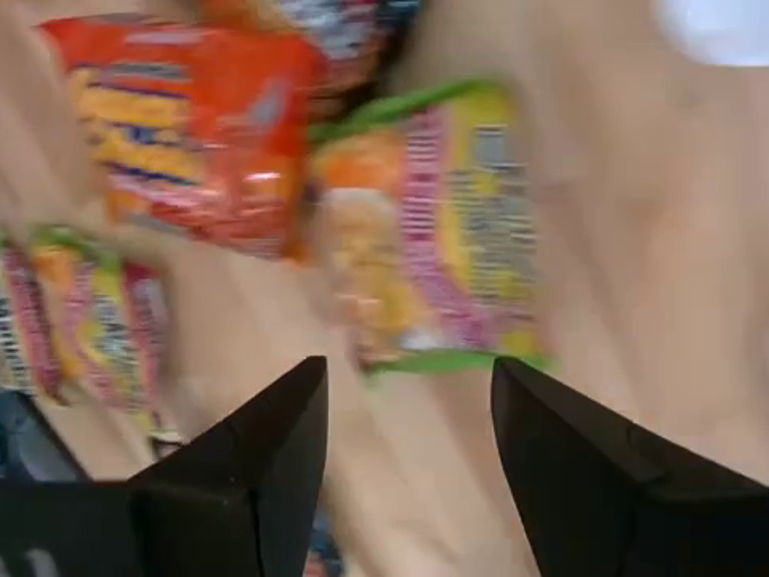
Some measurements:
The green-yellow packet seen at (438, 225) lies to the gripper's right.
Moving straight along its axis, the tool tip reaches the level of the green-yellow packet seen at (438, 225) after 14.6 cm.
